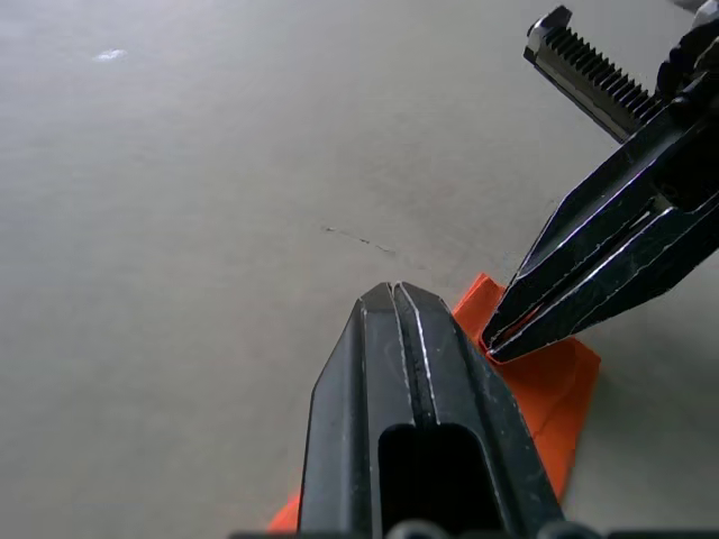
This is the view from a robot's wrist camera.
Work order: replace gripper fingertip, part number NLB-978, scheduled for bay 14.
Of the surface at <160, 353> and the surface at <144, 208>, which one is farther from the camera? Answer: the surface at <144, 208>
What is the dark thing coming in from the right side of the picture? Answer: A black robotic gripper
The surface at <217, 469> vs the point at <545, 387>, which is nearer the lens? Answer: the surface at <217, 469>
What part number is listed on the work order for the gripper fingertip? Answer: The part number listed is NLB-978.
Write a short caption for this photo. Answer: Two black grippers over a folded orange item
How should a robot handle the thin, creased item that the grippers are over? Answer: Pinch it gently by an edge and avoid pulling hard, so it doesn't tear or crumple.
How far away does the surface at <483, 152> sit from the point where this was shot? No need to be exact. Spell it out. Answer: seventeen centimetres
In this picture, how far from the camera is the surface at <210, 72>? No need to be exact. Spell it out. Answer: sixteen centimetres
